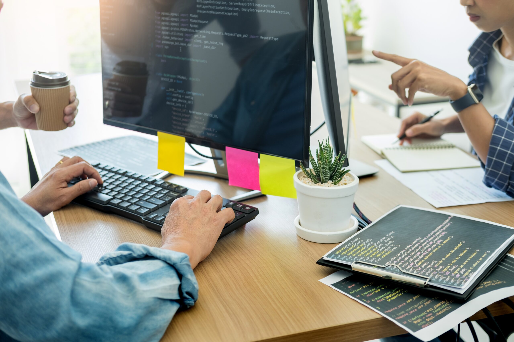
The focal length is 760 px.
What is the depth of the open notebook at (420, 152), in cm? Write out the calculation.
Endpoints: (374, 150), (478, 161)
Actual size ≈ 23.0 cm
Apparent size = √((478 - 374)² + (161 - 150)²) = 105 px
Depth = focal length × actual size / apparent size = 760 × 23.0 / 105 = 166.5 cm
